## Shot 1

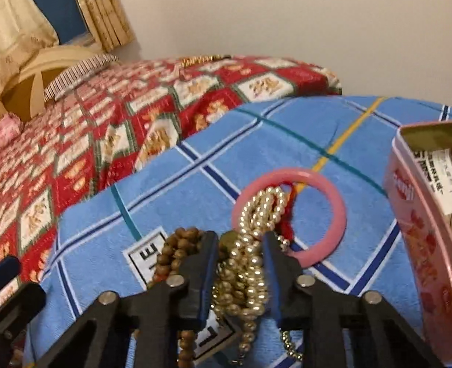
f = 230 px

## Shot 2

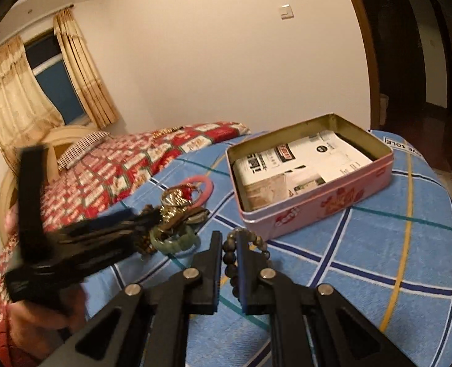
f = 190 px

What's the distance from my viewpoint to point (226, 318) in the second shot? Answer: 13.6cm
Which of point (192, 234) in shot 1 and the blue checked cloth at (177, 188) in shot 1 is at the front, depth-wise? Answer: point (192, 234) in shot 1
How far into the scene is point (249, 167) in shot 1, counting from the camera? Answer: 18.4cm
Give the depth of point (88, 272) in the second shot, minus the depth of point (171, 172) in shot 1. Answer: -10.9cm
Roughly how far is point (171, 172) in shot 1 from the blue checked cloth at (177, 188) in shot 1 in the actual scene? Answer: 2.1cm
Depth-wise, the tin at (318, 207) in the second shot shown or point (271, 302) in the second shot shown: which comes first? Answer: point (271, 302) in the second shot shown
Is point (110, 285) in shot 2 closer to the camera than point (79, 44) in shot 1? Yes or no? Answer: yes
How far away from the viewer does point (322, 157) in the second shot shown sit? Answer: 26.1cm
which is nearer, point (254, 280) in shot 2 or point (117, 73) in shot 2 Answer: point (254, 280) in shot 2
